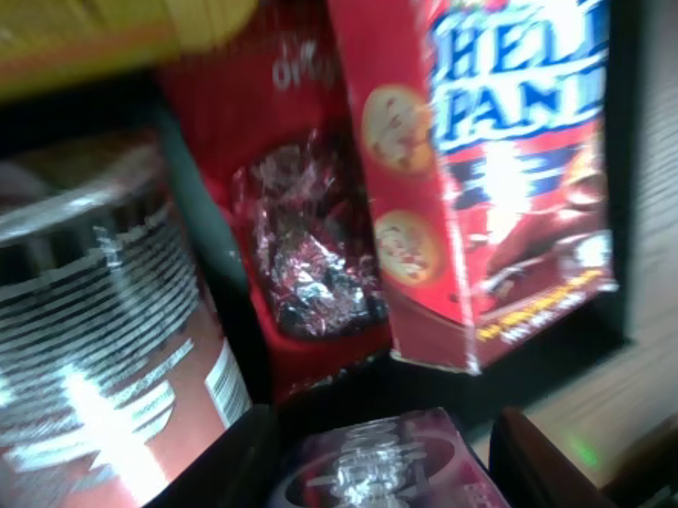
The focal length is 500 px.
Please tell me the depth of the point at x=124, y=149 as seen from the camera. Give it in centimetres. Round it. About 10 cm
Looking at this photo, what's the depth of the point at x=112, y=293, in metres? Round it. About 0.10 m
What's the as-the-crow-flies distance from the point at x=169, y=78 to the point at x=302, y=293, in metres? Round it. About 0.07 m
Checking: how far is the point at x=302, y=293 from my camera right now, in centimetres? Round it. About 16 cm
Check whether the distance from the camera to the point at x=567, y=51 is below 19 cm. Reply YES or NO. YES
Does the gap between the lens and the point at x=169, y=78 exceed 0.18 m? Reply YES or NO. NO
